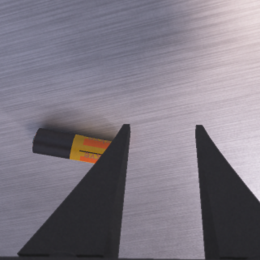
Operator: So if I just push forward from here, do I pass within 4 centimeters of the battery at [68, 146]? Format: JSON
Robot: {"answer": false}
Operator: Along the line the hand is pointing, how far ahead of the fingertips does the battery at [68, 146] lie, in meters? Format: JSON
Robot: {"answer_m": 0.028}
